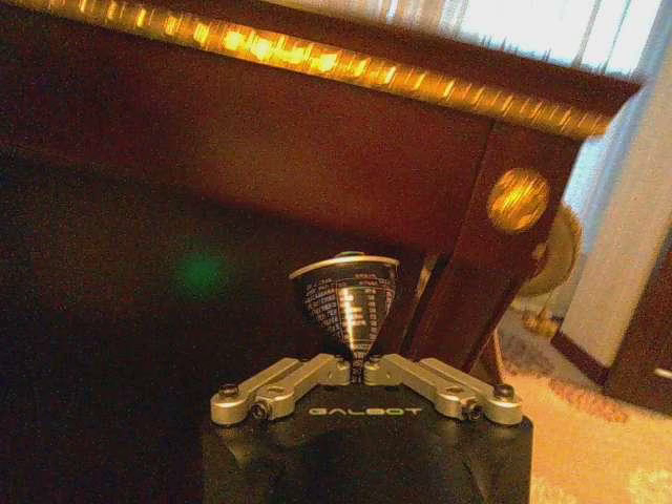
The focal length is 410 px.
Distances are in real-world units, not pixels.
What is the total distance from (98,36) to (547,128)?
1.134 feet

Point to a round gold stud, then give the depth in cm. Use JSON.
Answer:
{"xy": [517, 198], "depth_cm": 31.8}

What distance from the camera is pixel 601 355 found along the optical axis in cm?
184.3

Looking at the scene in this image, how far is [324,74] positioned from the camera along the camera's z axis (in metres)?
0.301

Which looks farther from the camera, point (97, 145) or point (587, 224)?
point (587, 224)

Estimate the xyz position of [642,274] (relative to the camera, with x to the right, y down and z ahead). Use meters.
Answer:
(1.317, 0.081, 1.723)

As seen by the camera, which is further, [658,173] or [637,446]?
[658,173]

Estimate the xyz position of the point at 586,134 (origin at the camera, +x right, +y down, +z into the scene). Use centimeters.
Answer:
(18.7, -8.9, 29.8)

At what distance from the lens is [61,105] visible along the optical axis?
33.2 centimetres

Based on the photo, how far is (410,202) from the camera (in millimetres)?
329

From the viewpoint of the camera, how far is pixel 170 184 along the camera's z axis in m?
0.344

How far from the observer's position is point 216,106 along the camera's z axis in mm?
320

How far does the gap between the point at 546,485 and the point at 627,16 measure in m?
2.564

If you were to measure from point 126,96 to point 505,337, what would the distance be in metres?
2.213

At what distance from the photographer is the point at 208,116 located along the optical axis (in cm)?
32.3

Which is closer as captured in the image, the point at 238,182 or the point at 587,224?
the point at 238,182

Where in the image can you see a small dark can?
(351, 302)

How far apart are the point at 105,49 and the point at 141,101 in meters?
0.044

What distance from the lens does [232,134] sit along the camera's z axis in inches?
12.83
